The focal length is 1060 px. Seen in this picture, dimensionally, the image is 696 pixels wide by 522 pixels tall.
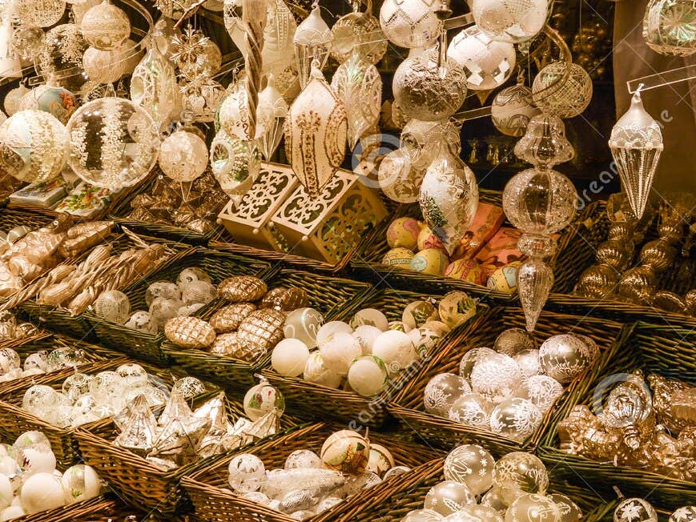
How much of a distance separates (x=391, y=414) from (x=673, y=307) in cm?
70

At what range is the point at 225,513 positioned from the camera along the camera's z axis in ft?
7.43

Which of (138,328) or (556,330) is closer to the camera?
(556,330)

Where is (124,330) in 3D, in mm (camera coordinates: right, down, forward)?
(-664, 206, 3105)

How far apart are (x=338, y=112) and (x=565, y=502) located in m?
0.93

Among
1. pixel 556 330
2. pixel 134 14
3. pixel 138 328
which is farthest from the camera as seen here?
pixel 134 14

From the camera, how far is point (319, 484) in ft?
7.45

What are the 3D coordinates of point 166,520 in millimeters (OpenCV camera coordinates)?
(-438, 627, 2508)

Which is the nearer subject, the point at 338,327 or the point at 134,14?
the point at 338,327

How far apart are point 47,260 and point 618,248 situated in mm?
1971

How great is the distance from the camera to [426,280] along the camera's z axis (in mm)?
2904

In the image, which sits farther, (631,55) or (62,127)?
(631,55)

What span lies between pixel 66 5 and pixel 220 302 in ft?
3.44

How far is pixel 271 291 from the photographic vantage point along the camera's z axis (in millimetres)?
3155

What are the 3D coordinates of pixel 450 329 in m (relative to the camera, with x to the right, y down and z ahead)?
(0.26, 0.18, 2.72)

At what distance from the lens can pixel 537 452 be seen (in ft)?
7.22

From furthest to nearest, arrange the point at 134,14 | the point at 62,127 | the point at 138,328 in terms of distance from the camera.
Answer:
the point at 134,14 > the point at 138,328 > the point at 62,127

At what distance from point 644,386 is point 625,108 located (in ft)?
2.40

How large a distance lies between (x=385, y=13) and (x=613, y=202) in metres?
1.21

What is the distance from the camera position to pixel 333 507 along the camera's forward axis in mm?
2179

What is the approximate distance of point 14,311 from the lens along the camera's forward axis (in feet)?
11.4

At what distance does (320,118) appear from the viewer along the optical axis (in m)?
1.76

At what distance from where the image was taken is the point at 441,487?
7.11ft
